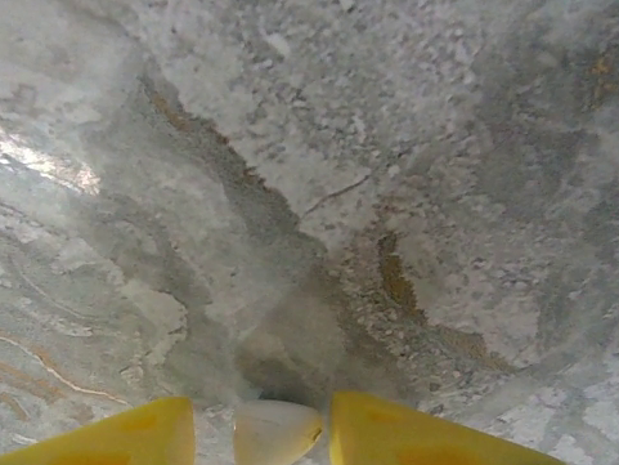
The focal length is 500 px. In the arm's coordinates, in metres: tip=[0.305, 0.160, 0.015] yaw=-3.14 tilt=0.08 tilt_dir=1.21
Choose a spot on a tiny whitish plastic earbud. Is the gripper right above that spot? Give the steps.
Tiny whitish plastic earbud: at (276, 432)
Going straight down, the gripper lands at: (262, 417)
Error right in the picture ≈ 0.002 m
Error up in the picture ≈ 0.002 m
Picture right, in the arm's axes = (cos(yaw), sin(yaw)) = (cos(-3.14), sin(-3.14)) = (-1.000, -0.002)
Picture up, in the arm's axes = (-sin(yaw), cos(yaw)) = (0.002, -1.000)
Move = error right × picture right + error up × picture up = 0.002 × (-1.000, -0.002) + 0.002 × (0.002, -1.000) = (-0.002, -0.002) m
New position = tip + move = (0.305, 0.160) + (-0.002, -0.002) = (0.303, 0.158) m
Distance to move = √((-0.002)² + (-0.002)²) = 0.003 m
Lined up (within 0.02 m)? 0.003 < 0.02, so yes
